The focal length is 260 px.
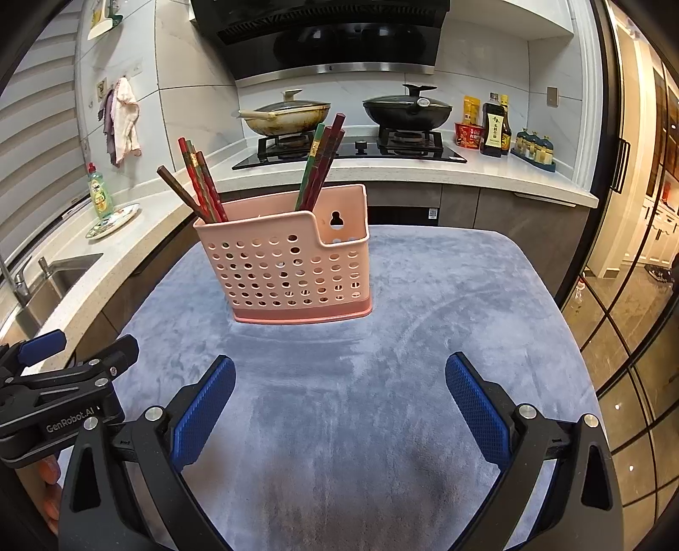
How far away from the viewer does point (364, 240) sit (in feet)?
0.846

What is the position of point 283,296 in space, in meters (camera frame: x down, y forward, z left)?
(0.014, 0.297, 0.066)

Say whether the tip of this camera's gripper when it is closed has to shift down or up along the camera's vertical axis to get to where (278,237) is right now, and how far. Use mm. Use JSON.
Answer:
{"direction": "up", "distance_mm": 82}

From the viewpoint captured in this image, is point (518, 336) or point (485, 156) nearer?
point (518, 336)

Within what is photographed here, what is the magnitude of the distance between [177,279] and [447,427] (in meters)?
0.483

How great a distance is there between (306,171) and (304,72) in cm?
104.1

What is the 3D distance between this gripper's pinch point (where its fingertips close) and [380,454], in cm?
13.1

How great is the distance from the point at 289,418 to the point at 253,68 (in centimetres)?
126.9

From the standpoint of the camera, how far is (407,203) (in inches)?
27.90

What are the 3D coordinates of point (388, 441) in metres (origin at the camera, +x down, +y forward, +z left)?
(0.138, 0.200, -0.042)

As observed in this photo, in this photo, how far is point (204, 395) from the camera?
0.083 m

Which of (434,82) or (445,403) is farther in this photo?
(434,82)

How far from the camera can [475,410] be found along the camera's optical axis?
8.1cm

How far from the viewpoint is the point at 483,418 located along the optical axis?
0.074 metres

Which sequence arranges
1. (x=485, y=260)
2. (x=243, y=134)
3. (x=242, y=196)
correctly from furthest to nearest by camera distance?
1. (x=243, y=134)
2. (x=242, y=196)
3. (x=485, y=260)

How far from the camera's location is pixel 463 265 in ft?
1.254

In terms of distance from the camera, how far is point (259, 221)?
234 mm

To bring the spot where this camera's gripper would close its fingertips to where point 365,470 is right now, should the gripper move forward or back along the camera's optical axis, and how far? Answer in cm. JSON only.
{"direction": "forward", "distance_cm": 5.2}

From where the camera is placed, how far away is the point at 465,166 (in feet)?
2.152

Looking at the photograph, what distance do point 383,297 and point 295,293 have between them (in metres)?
0.119

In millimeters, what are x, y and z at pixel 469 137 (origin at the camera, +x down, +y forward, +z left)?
(-613, 877, -537)

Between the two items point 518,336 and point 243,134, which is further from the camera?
point 243,134

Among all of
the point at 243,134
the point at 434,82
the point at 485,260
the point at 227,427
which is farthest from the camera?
the point at 243,134

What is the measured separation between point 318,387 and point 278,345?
0.249ft

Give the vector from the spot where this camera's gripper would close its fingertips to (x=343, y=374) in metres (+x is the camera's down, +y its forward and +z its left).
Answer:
(0.056, 0.131, -0.001)

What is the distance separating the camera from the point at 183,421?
66 millimetres

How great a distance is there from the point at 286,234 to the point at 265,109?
2.426ft
